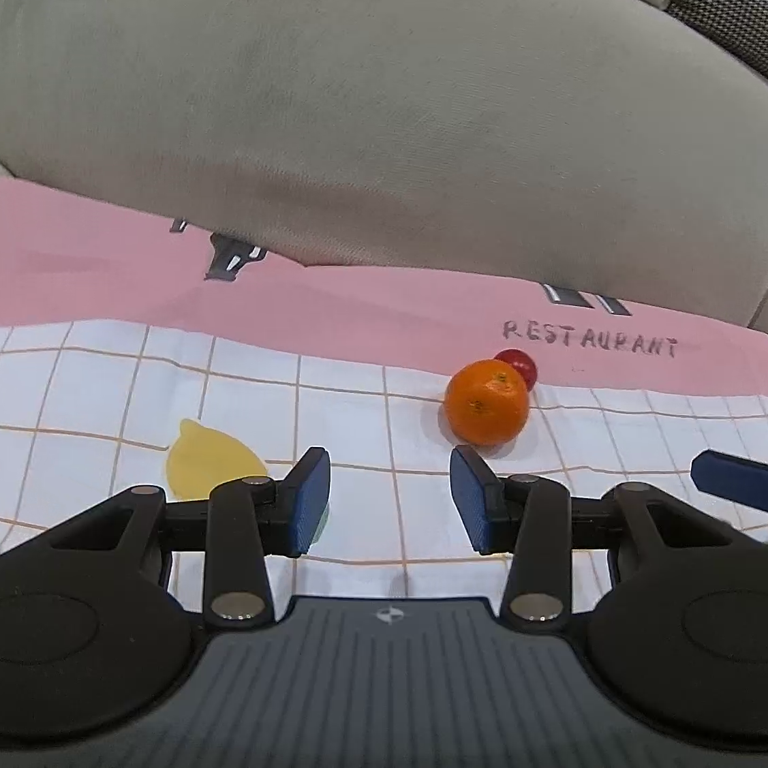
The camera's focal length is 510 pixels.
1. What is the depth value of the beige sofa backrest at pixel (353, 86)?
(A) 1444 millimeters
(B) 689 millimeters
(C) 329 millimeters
(C)
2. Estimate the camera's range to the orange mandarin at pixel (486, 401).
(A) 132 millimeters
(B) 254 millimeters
(B)
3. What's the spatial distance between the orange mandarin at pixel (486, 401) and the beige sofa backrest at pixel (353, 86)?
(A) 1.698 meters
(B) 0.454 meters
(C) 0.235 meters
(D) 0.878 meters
(C)
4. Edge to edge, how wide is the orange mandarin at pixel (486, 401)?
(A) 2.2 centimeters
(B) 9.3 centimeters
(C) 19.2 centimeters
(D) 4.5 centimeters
(D)
